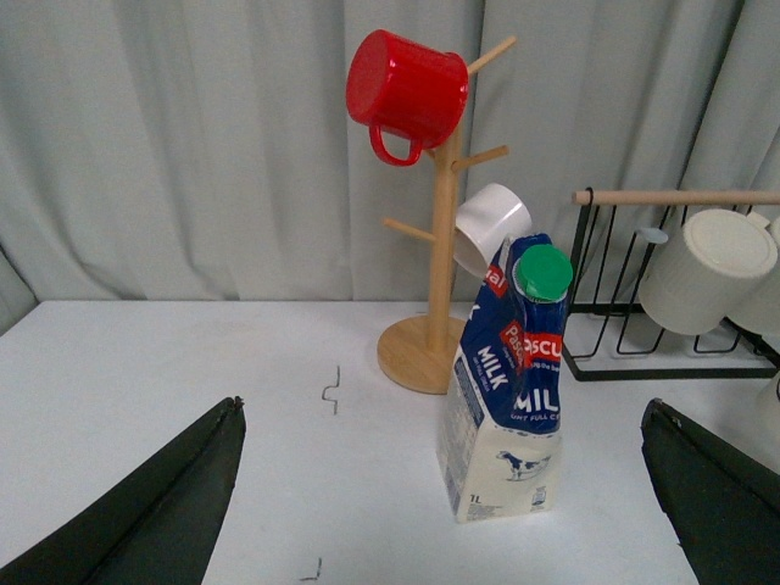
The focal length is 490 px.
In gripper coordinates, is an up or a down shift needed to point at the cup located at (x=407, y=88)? up
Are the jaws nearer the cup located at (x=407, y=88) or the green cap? green cap
